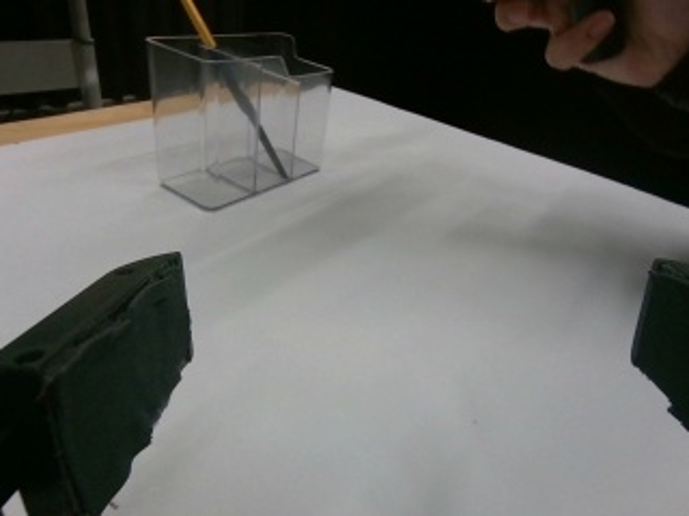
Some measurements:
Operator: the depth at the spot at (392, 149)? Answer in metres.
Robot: 0.490
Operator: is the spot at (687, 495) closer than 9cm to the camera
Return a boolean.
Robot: false
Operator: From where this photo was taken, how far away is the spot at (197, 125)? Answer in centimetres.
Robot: 30.6
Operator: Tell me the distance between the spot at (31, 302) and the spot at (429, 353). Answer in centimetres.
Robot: 20.2
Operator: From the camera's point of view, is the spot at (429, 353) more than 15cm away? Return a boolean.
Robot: true
